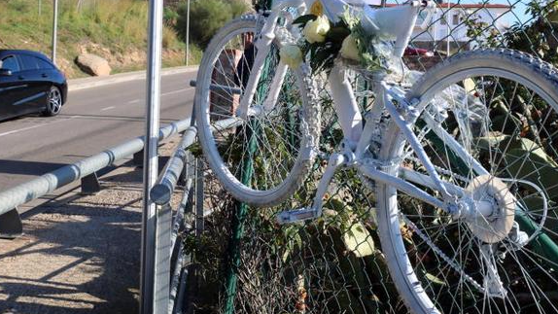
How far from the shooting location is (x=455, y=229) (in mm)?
2159

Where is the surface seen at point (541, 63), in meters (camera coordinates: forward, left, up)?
(1.62, -0.60, 0.21)

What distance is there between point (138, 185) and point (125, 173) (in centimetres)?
81

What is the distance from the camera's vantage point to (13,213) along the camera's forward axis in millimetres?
4402

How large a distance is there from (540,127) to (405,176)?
1.29 ft

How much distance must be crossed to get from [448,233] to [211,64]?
5.17ft

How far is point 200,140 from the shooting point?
330cm

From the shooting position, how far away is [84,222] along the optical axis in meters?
5.20

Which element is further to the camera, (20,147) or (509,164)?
(20,147)

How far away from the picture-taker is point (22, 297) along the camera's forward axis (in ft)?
11.8

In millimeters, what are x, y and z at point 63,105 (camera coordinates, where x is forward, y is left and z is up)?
(18420, 5826, 1389)

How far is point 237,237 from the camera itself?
10.4ft

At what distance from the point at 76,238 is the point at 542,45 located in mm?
3327

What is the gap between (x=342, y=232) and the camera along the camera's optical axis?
2.92m

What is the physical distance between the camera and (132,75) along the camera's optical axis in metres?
31.9

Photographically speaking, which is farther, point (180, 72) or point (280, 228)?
point (180, 72)

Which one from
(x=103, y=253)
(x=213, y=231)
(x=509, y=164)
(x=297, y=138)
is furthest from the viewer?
(x=103, y=253)

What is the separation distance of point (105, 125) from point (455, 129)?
46.3 ft

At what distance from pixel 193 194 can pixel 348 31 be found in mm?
3320

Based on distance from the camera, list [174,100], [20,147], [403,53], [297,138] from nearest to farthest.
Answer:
[403,53]
[297,138]
[20,147]
[174,100]

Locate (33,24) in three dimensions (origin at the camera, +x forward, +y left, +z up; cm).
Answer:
(3239, 1176, 633)

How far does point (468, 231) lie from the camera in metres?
1.92

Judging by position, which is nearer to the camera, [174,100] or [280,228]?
[280,228]
